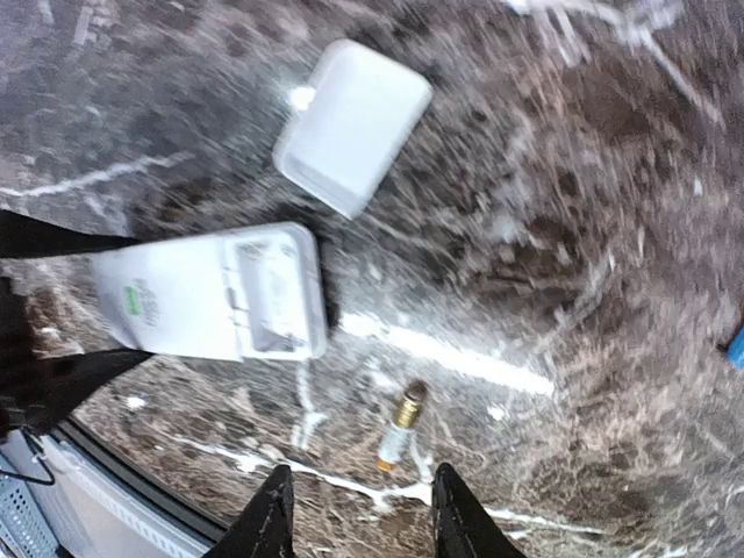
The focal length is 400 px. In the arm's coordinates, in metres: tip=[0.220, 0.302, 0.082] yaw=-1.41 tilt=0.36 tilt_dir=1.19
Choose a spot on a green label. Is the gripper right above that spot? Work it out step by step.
Green label: pixel (133, 305)
Going straight down, the gripper lands at: (416, 363)
Offset right in the picture ≈ -0.139 m
Offset up in the picture ≈ 0.016 m
Picture right, in the arm's axes = (cos(yaw), sin(yaw)) = (cos(-1.41), sin(-1.41)) = (0.160, -0.987)
Picture up, in the arm's axes = (-sin(yaw), cos(yaw)) = (0.987, 0.160)
Move = offset right × picture right + offset up × picture up = -0.139 × (0.160, -0.987) + 0.016 × (0.987, 0.160) = (-0.006, 0.140) m
Target = tip + move = (0.220, 0.302) + (-0.006, 0.140) = (0.214, 0.442) m
Distance to move = √((-0.006)² + 0.140²) = 0.140 m
Lined up (within 0.02 m)? 0.140 ≥ 0.02, so no
